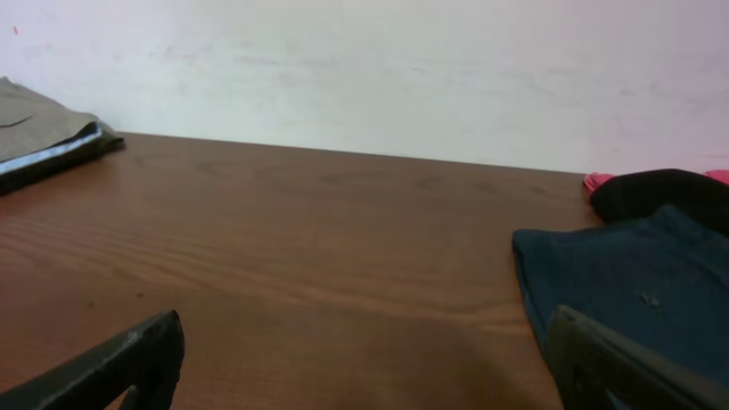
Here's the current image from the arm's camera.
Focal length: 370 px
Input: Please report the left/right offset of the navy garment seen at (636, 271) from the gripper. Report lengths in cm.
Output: right by 26.0
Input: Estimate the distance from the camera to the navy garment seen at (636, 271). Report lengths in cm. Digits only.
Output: 34.8
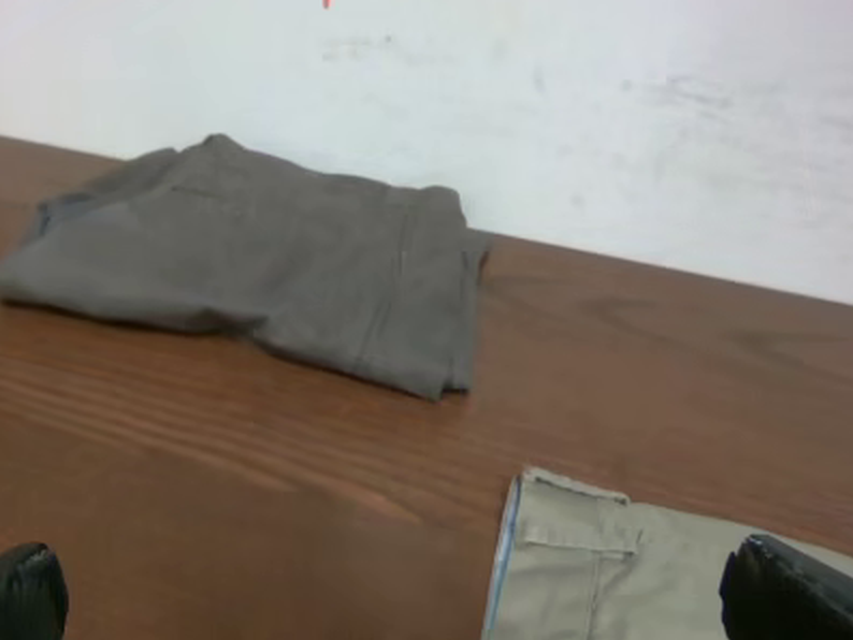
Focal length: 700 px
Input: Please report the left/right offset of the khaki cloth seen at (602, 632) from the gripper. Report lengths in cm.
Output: right by 7.8
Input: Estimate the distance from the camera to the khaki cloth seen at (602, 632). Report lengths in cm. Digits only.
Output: 26.0
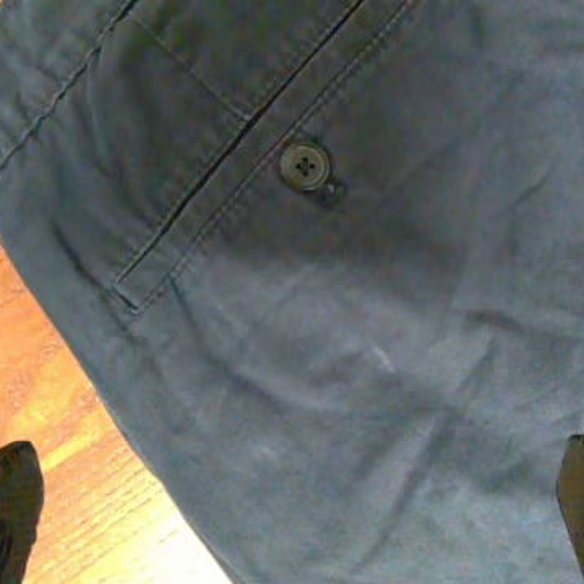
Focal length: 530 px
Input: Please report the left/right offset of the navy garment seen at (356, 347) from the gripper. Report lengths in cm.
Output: right by 1.9
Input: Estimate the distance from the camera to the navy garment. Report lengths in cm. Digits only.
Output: 16.6
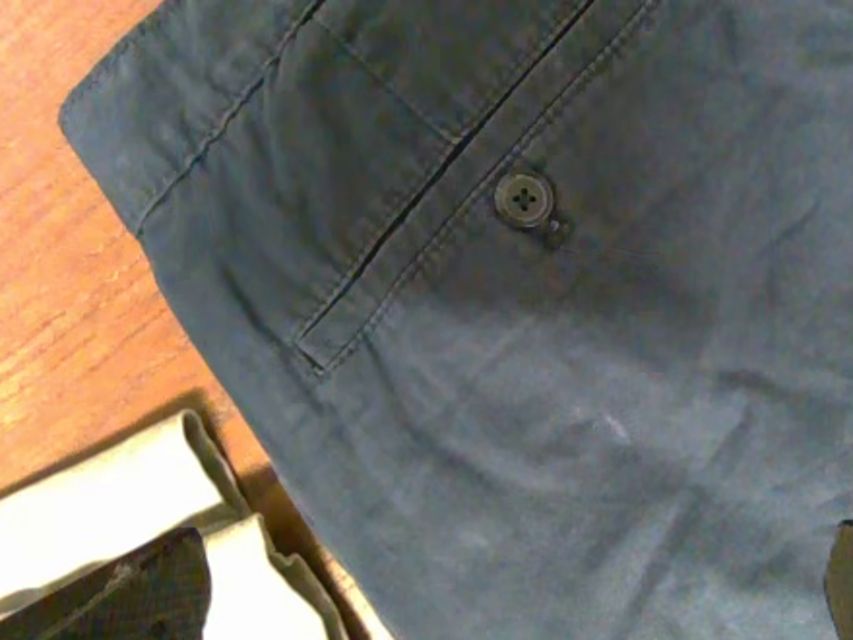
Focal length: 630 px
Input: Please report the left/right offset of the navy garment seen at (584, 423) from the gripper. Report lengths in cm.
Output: right by 1.9
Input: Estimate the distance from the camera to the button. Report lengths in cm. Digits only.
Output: 16.5
